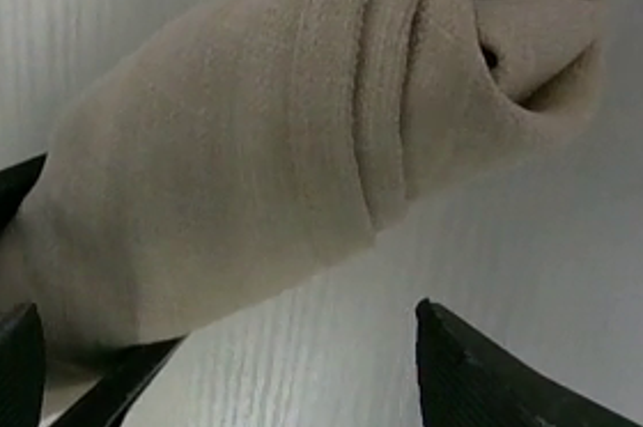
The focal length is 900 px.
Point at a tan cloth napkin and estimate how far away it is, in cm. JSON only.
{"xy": [419, 51], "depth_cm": 12.4}
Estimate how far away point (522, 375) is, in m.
0.104
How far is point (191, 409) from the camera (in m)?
0.251
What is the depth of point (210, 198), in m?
0.153
